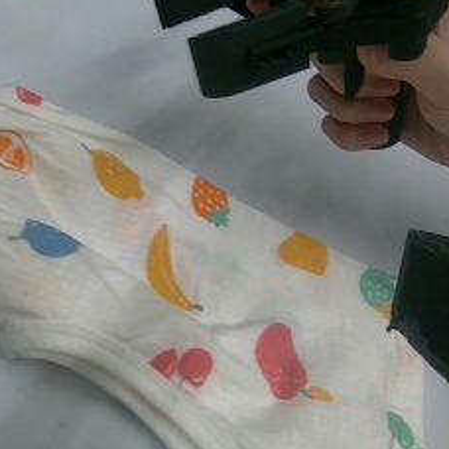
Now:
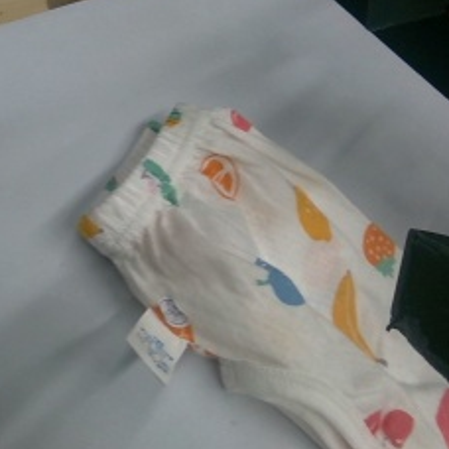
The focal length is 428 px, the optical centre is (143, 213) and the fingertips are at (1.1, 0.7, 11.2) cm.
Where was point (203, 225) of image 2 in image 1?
out of view
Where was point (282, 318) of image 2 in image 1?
[38, 269]
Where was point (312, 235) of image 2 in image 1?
[116, 194]
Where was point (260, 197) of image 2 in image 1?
[52, 165]
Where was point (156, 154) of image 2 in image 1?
out of view
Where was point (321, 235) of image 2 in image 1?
[130, 193]
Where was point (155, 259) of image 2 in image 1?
out of view
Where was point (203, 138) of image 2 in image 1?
out of view
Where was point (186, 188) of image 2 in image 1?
out of view
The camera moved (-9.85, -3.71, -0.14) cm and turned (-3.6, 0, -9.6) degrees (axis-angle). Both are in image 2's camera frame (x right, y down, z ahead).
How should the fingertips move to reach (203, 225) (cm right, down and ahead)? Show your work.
Same point in image 1: out of view, so can't triangulate
Depth ~ 18.1 cm
Right of the camera = (x - centre x) * depth / focal length = (203 - 143) * 18.1 / 428 = 2.5 cm
Down from the camera = (y - centre y) * depth / focal length = (225 - 213) * 18.1 / 428 = 0.5 cm
Offset = (right, down, depth) - fingertips = (2.5, 0.5, 18.1) - (1.1, 0.7, 11.2) = (1.4, -0.2, 6.9) cm
Between the fingers? no
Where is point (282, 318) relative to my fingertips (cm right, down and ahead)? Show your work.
Same point in image 1: (38, 269)
Lens distortion: small
Corrected for the turn = (38, 269) rotated by (3.6, 0, 9.6) degrees = (33, 224)
Disparity in x = 33 - 282 = -249 px
Pixels from centre = 33 - 143 = -110 px
Depth = (focal length * move right - pixels from centre * move ahead) / disparity = (428 * (-9.85) - (-110) * (-0.14)) / (-249) = (-4215.8 - 15.4) / (-249) = -4231.2 / (-249) = 17.0 cm
Right of the camera = (x - centre x) * depth / focal length = (282 - 143) * 17.0 / 428 = 5.5 cm
Down from the camera = (y - centre y) * depth / focal length = (318 - 213) * 17.0 / 428 = 4.2 cm
Offset = (right, down, depth) - fingertips = (5.5, 4.2, 17.0) - (1.1, 0.7, 11.2) = (4.4, 3.5, 5.8) cm
Between the fingers? no
